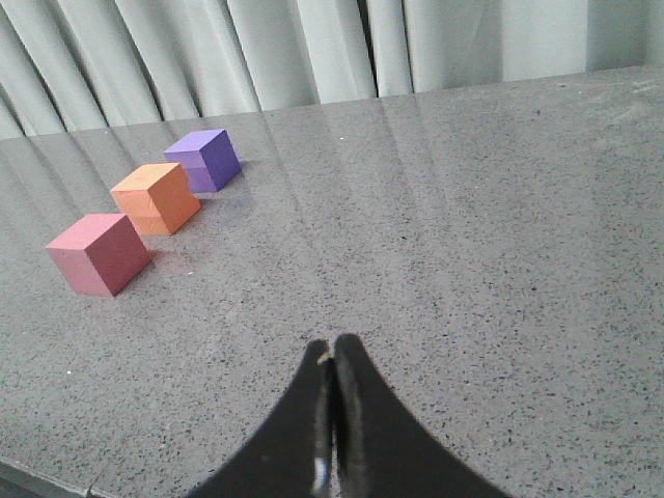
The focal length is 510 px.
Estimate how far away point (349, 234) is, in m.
0.480
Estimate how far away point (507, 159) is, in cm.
52.0
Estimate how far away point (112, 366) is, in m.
0.413
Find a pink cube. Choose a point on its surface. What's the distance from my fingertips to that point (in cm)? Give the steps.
Where the fingertips would meet: pixel (341, 377), depth ≈ 11.7 cm
Pink cube: pixel (100, 253), depth ≈ 48.2 cm
Ahead = object depth - fingertip depth = 48.2 - 11.7 = 36.5 cm
Right of the fingertips ≈ -21.7 cm
Down from the fingertips ≈ -1.6 cm
Total distance = √(ahead² + right² + down²) = √(36.5² + (-21.7)² + (-1.6)²) = 42.5 cm
